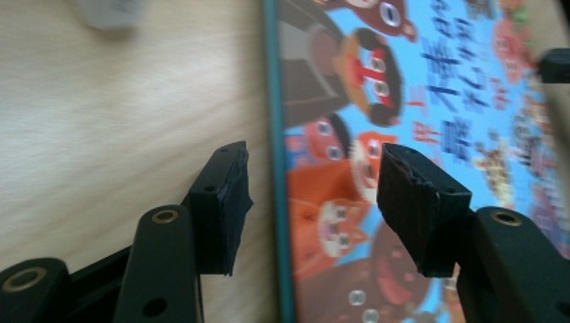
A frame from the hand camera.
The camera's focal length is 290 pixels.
The actual distance between point (420,34) and point (57,45) is close to 16.2 centimeters.
The camera sees point (432,291) at a depth of 12.2 centimeters.
Of point (420,34) and point (116,72), the one sitting further away is point (420,34).
The distance from the camera to point (340,295) comes out to 9.6 centimeters.
The 3D distance between point (408,61) and point (359,84) comes to 4.2 centimeters.
The range from the camera to point (57,45) is 8.4 centimeters.
Compared with point (359,84), point (408,61) is farther from the lens by 2.3 centimeters.
